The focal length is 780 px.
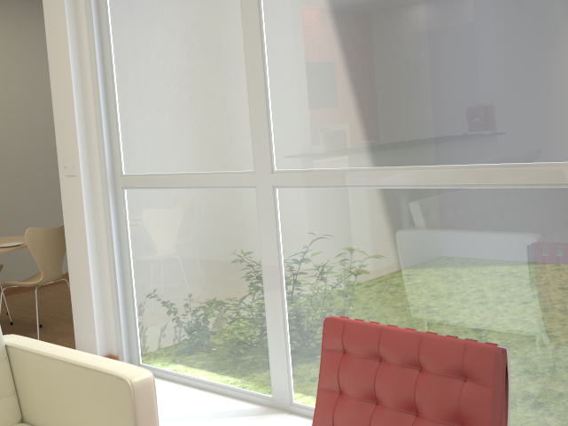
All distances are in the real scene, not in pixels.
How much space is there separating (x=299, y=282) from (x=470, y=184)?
110cm

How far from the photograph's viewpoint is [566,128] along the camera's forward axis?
3.02 meters

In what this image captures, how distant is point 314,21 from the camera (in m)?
3.73

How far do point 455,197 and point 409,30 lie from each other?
747 millimetres

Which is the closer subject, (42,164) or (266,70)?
(266,70)

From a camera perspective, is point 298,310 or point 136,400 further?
point 298,310

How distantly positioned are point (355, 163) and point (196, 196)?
1.15 m

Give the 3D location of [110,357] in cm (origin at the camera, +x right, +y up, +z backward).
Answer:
(-114, -94, -512)

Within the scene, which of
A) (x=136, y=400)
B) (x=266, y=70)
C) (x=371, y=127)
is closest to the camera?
(x=136, y=400)

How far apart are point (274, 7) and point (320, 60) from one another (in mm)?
400

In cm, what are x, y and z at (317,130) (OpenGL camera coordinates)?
(16, 40, -381)

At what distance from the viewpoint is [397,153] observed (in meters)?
3.53

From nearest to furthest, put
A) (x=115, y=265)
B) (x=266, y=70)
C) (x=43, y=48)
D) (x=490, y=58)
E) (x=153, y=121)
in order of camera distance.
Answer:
1. (x=490, y=58)
2. (x=266, y=70)
3. (x=153, y=121)
4. (x=115, y=265)
5. (x=43, y=48)

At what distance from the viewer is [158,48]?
4.52m

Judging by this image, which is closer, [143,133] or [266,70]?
[266,70]

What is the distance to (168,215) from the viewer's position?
4.65 metres

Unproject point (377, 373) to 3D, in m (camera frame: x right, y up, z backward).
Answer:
(0.30, -0.52, -2.63)

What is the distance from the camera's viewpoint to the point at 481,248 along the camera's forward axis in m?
3.32

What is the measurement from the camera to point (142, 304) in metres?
4.95

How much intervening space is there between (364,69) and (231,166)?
39.9 inches

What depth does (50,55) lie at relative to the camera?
16.4 feet

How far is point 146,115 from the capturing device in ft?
15.3

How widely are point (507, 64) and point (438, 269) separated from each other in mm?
926
